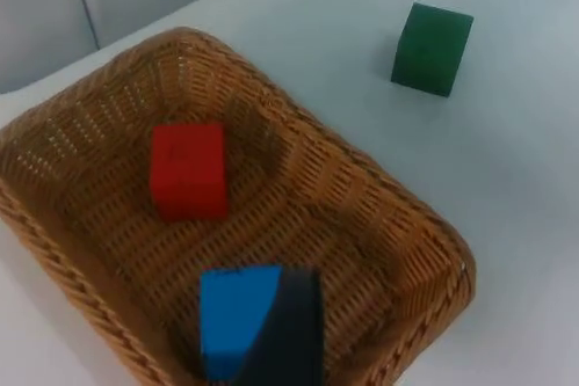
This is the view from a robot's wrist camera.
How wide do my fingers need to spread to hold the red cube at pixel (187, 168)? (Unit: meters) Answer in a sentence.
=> That'd be about 0.049 meters.
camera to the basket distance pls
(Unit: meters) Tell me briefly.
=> Looks like 0.468 meters.
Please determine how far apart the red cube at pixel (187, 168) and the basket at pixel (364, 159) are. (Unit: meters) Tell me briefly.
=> 0.117 meters or so.
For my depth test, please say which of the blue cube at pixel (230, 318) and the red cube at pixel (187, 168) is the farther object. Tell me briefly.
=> The red cube, I'd say.
